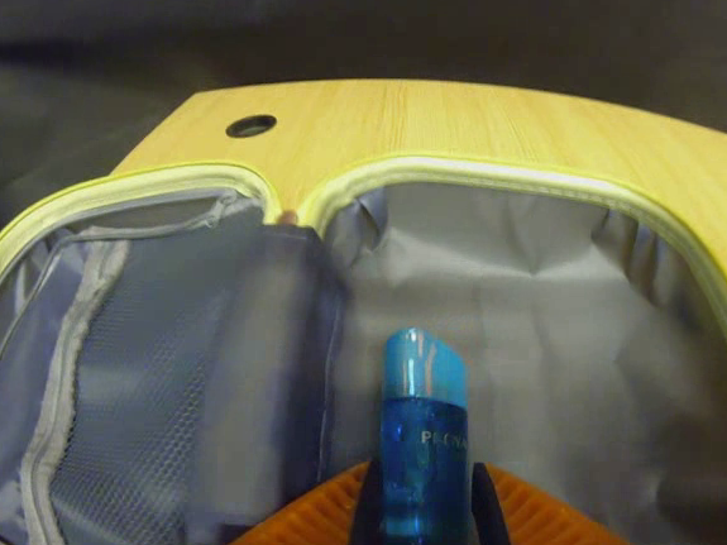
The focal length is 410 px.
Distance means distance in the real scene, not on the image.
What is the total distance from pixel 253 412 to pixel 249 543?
5.8 centimetres

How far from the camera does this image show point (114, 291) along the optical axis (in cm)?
22.1

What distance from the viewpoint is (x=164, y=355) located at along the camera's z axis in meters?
0.184

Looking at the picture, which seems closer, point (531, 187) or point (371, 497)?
point (371, 497)

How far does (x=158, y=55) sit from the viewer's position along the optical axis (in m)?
0.416

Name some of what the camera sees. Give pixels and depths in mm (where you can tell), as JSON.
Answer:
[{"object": "blue bottle", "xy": [422, 417], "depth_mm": 144}, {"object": "small suitcase", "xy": [505, 175], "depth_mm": 217}, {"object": "mesh pocket", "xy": [149, 391]}]

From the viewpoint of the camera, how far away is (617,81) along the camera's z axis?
40.3 centimetres

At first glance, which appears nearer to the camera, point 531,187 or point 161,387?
point 161,387

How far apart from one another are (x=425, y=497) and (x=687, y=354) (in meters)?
0.158

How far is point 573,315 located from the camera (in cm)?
20.8

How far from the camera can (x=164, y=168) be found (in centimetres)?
25.0

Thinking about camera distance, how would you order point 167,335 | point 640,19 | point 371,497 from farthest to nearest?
point 640,19, point 167,335, point 371,497

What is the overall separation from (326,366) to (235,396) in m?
0.056

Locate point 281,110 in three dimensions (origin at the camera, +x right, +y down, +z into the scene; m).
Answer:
(-0.107, -0.224, 0.456)

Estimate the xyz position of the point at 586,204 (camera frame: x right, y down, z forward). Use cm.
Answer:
(12.8, -4.8, 20.7)

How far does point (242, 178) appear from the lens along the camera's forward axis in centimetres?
24.3

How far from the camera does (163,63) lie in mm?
431

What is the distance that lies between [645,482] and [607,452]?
29 millimetres
